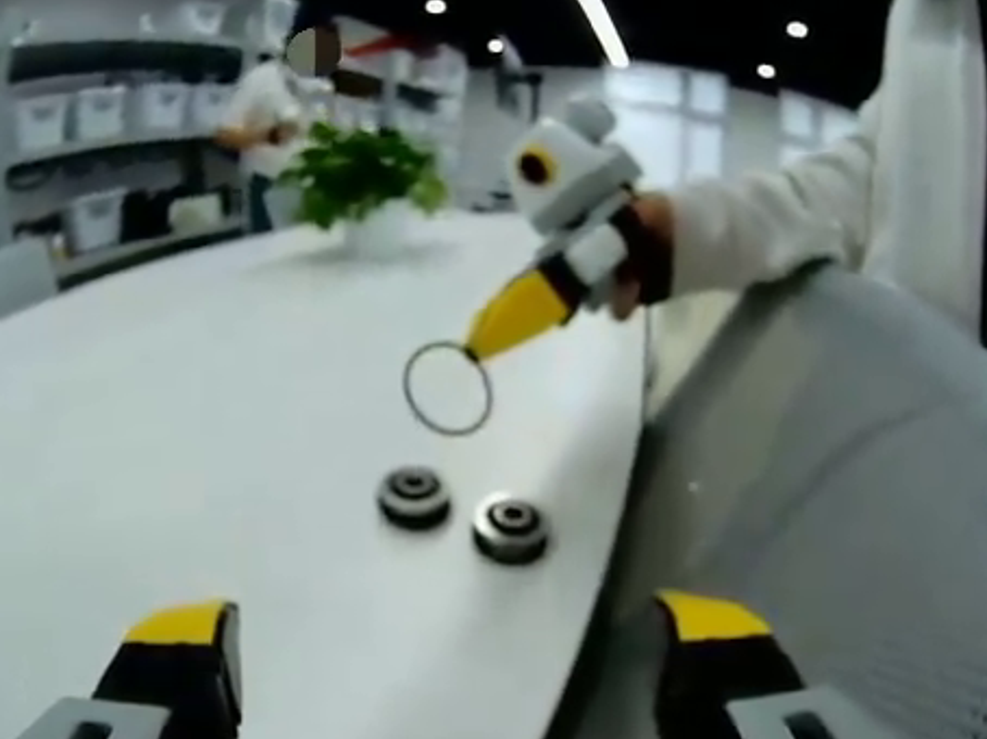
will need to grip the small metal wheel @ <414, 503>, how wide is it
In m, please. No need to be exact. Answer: 0.04 metres
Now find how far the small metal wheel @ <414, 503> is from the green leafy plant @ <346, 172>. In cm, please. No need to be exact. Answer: 78 centimetres
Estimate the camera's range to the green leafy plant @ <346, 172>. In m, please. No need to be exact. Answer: 0.84 metres
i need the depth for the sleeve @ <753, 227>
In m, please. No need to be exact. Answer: 0.25 metres
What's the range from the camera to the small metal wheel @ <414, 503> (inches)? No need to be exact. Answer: 10 inches
